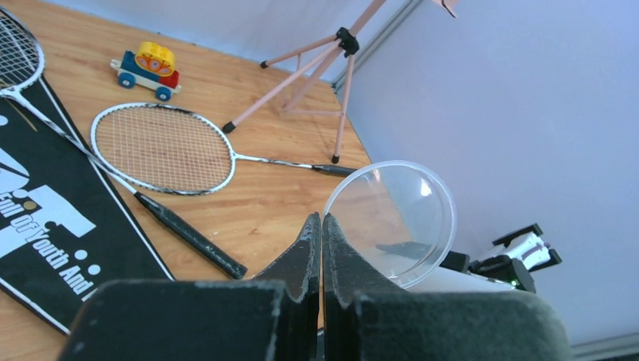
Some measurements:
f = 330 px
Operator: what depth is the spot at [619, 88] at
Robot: The camera is 68.9 cm from the spot at [619, 88].
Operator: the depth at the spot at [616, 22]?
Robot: 68.8 cm or so.
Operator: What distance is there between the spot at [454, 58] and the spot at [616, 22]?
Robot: Looks like 34.6 cm.
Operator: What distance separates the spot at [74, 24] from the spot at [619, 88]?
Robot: roughly 110.2 cm
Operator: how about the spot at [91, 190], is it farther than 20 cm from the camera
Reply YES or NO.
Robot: YES
